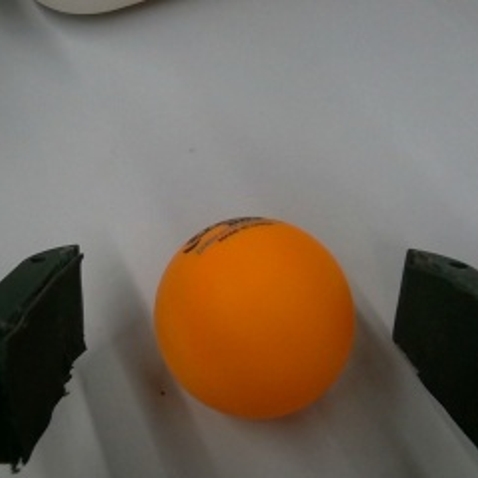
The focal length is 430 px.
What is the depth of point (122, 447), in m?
0.097
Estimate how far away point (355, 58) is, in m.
0.156
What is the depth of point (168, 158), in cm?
13.7
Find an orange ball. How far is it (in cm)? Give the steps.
Pixel: (253, 299)
Edge pixels: (254, 218), (254, 417)
Apparent span = 417 - 218 = 199 px
Physical span ≈ 3.7 cm
Distance from the camera = focal length × physical span / apparent span = 430 × 3.7 / 199 = 8.0 cm
